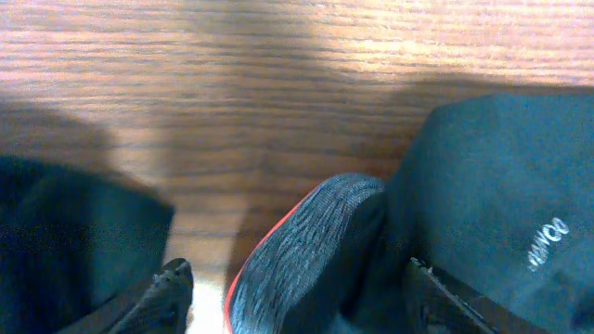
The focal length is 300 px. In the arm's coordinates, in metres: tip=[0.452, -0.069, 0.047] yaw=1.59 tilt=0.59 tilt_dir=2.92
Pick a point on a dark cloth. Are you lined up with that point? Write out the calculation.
Dark cloth: pixel (85, 227)
Spot straight below the gripper: (279, 248)
Gap right in the picture ≈ -0.081 m
Gap up in the picture ≈ 0.012 m
Picture right, in the arm's axes = (cos(yaw), sin(yaw)) = (cos(1.59), sin(1.59)) = (-0.019, 1.000)
Picture up, in the arm's axes = (-sin(yaw), cos(yaw)) = (-1.000, -0.019)
Move = gap right * picture right + gap up * picture up = -0.081 * (-0.019, 1.000) + 0.012 * (-1.000, -0.019) = (-0.010, -0.081) m
Target = tip + move = (0.452, -0.069) + (-0.010, -0.081) = (0.442, -0.150) m
Length of the move = sqrt((-0.010)^2 + (-0.081)^2) = 0.082 m
Lined up (within 0.02 m)? 0.082 >= 0.02, so no
